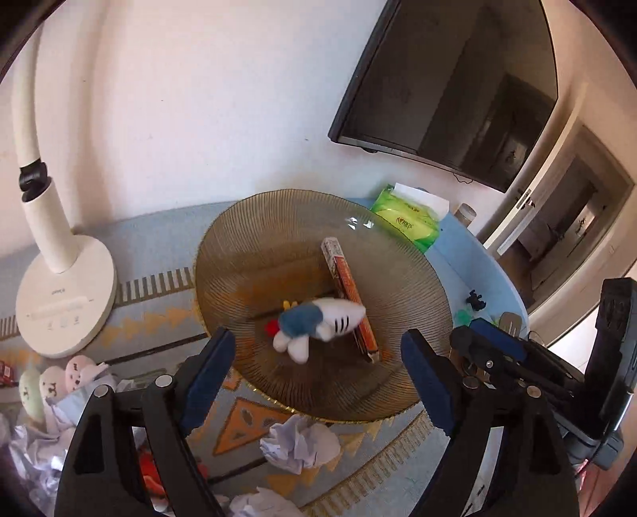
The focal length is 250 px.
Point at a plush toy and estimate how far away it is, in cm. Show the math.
Position in the image: (323, 318)
Endpoints: (303, 303), (328, 340)
Size in the image = √((328 − 303)² + (340 − 303)²) = 45 px
True size ≈ 4.3 cm
Distance = focal length × true size / size in the image = 250 × 4.3 / 45 = 23.9 cm
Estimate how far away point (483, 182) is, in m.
0.537
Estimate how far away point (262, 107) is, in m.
0.256
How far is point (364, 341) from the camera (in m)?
0.244
